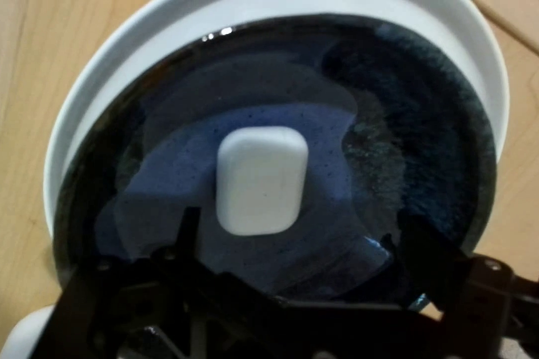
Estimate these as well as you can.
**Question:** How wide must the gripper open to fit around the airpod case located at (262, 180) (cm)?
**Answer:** About 4.5 cm

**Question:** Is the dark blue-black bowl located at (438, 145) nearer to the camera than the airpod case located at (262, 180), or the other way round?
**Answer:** The dark blue-black bowl

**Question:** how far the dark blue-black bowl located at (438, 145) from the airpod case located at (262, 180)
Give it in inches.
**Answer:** About 3.1 in

